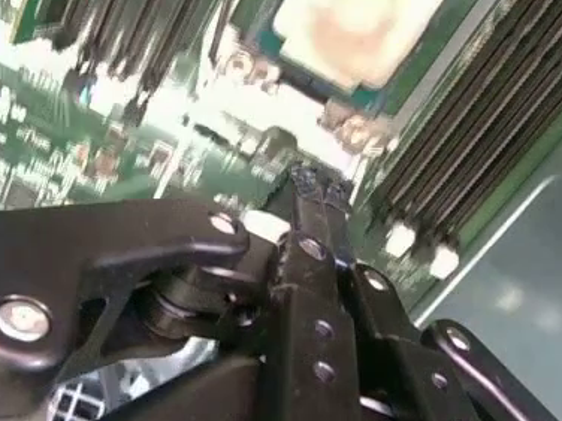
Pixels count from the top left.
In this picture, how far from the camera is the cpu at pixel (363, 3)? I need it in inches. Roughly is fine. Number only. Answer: 7
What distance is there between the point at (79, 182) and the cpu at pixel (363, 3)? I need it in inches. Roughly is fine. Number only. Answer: 5
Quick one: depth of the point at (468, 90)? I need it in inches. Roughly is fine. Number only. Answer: 8
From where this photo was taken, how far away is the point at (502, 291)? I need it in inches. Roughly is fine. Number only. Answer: 8
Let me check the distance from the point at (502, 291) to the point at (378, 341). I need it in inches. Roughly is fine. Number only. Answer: 5
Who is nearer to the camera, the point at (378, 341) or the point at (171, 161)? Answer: point at (378, 341)
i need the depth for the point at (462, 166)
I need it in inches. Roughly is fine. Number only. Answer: 9
